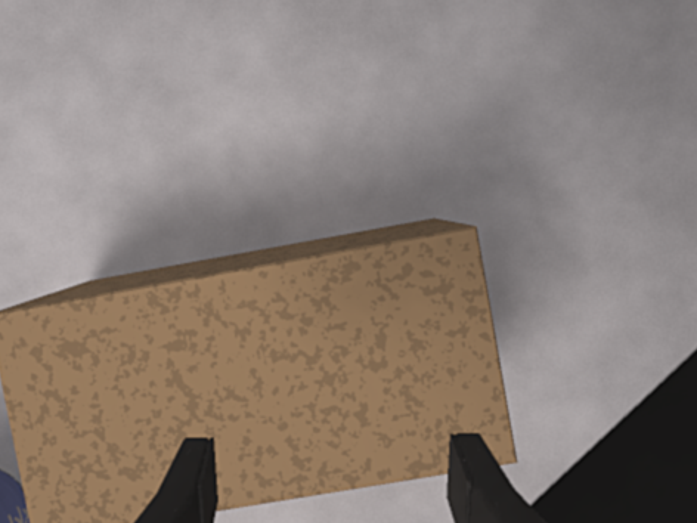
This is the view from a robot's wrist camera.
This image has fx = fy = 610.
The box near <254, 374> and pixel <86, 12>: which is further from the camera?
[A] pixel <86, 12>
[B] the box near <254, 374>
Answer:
A
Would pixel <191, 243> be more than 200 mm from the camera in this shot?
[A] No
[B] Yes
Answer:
B
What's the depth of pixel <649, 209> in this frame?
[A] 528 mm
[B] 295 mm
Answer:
B
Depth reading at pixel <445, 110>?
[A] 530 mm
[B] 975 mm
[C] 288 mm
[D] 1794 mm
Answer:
C
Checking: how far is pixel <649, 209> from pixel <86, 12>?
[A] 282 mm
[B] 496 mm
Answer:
A
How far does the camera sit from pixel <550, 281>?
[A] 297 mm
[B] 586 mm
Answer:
A
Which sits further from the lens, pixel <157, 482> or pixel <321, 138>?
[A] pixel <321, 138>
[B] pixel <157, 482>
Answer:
A
